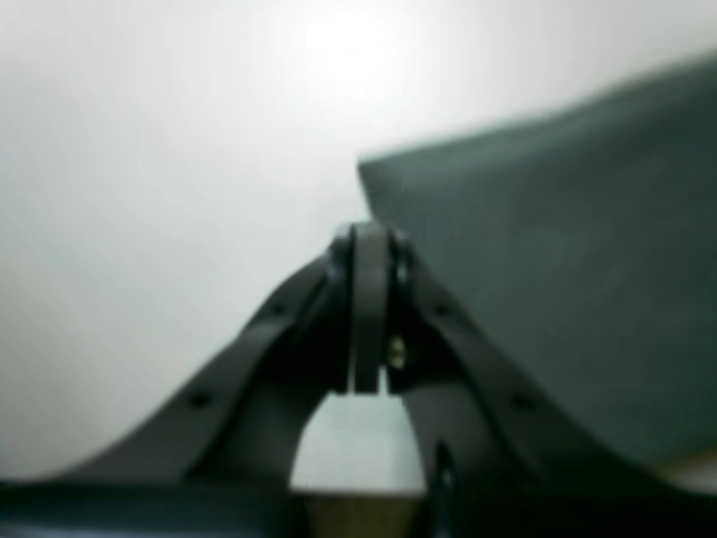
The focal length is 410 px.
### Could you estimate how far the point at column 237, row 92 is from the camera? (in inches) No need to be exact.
7 inches

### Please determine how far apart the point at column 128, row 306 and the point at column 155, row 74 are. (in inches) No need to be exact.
5 inches

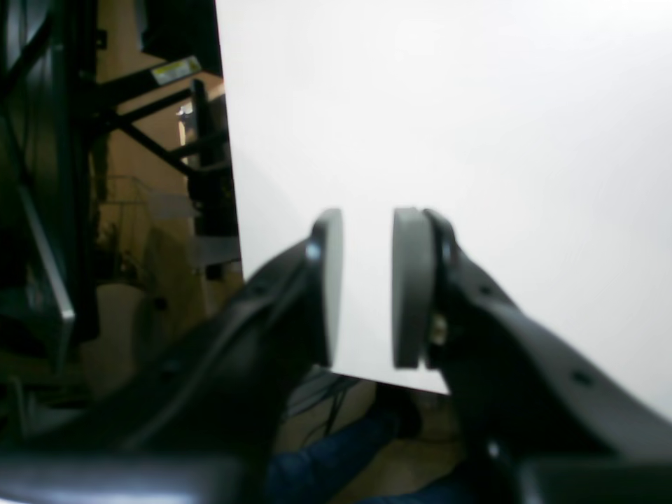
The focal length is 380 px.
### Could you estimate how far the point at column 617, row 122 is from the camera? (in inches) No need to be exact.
6 inches

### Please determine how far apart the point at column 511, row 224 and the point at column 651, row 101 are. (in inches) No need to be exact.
3 inches

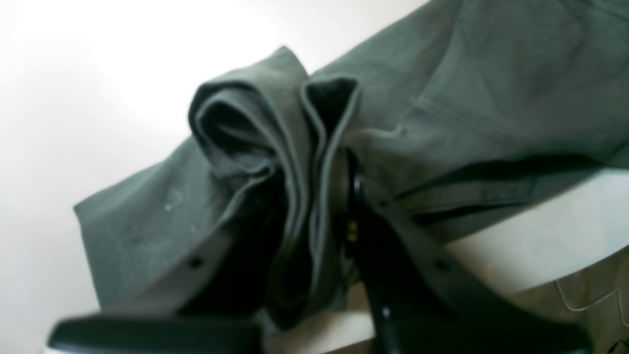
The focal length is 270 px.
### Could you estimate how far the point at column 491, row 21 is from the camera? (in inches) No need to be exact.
5 inches

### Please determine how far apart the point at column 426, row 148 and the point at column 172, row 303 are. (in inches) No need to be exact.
5 inches

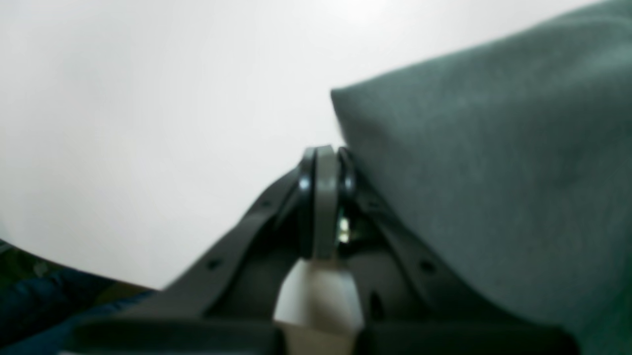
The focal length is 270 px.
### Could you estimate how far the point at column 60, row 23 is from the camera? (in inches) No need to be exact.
5 inches

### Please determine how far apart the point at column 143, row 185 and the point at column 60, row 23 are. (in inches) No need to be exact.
3 inches

